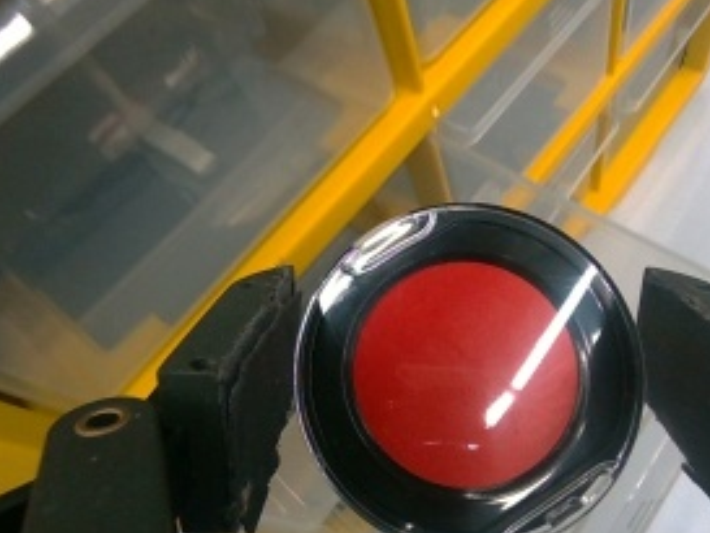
- pixel (555, 406) distance to camera: 7.9 cm
- greater camera distance (pixel (232, 357), pixel (107, 383)): Pixel (107, 383)
- pixel (531, 152) camera depth: 24.0 cm
- pixel (81, 113) depth estimate: 10.0 cm
- pixel (204, 430) depth estimate: 6.9 cm
